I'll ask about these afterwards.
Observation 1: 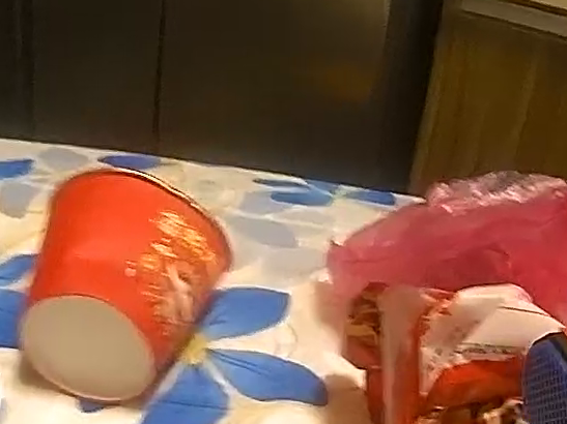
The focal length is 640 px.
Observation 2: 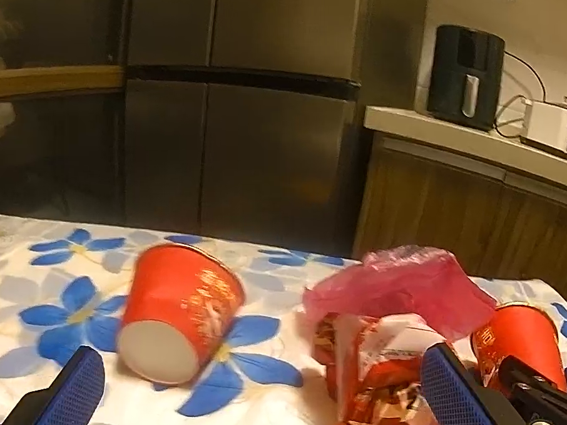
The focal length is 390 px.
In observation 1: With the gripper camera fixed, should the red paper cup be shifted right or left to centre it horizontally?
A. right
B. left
A
